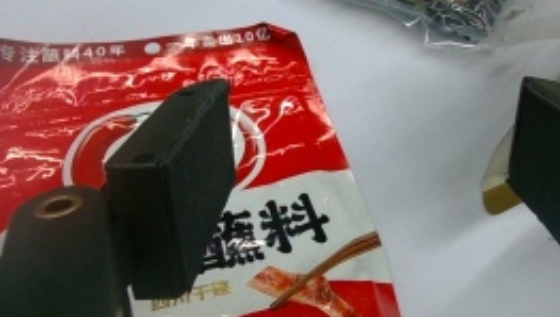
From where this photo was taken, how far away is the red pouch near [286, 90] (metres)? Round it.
It's 0.24 m away.
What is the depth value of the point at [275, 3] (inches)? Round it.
It's 12 in away.
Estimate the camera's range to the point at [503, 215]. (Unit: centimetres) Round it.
That's 20 cm.
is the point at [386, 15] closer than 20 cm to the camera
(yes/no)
no
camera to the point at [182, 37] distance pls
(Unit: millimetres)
It's 255 mm away.
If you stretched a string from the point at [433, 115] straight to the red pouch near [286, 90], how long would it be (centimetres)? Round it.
Just about 8 cm.
